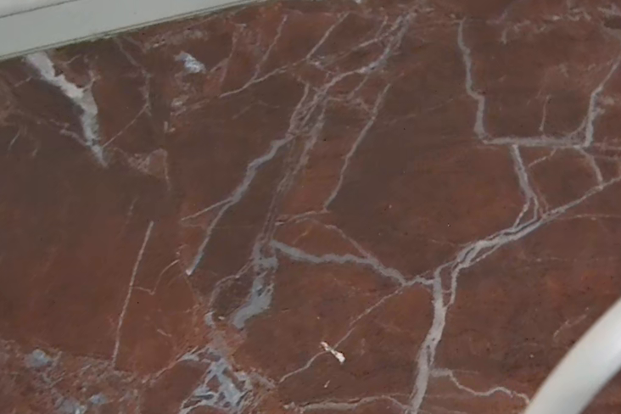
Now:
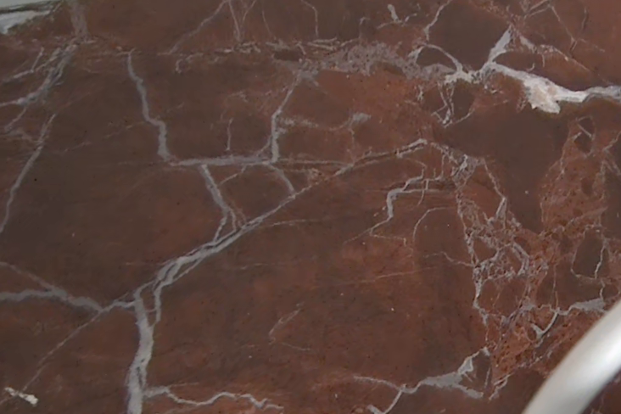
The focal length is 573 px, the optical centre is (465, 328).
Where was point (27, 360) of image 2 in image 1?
[341, 320]
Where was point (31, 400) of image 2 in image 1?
[340, 358]
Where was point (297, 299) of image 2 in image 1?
[588, 303]
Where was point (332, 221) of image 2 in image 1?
out of view
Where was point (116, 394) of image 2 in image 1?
[407, 367]
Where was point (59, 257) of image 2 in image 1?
[377, 226]
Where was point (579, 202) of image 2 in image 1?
out of view
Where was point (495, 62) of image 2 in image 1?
out of view
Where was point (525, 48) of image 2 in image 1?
out of view
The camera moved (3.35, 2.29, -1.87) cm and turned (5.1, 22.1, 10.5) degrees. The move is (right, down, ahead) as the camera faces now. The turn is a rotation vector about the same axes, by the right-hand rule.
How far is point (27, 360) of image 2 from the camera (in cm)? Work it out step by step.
Same point in image 1: (341, 320)
Lens distortion: small
Corrected for the turn = (341, 320) rotated by (-5.1, -22.1, -10.5) degrees = (80, 425)
Disparity in y = 425 - 360 = 65 px
Pixels from centre = 425 - 328 = 97 px
Depth = (focal length × move down - pixels from centre × move ahead) / disparity = (573 × 2.29 - 97 × (-1.87)) / 65 = (1312.17 - (-181.39)) / 65 = 1493.56 / 65 = 23.0 cm
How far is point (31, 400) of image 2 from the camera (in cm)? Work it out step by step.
Same point in image 1: (340, 358)
Lens distortion: small
Corrected for the turn = (340, 358) rotated by (-5.1, -22.1, -10.5) degrees = (86, 470)
Disparity in y = 470 - 400 = 70 px
Pixels from centre = 470 - 328 = 142 px
Depth = (focal length × move down - pixels from centre × move ahead) / disparity = (573 × 2.29 - 142 × (-1.87)) / 70 = (1312.17 - (-265.54)) / 70 = 1577.71 / 70 = 22.5 cm
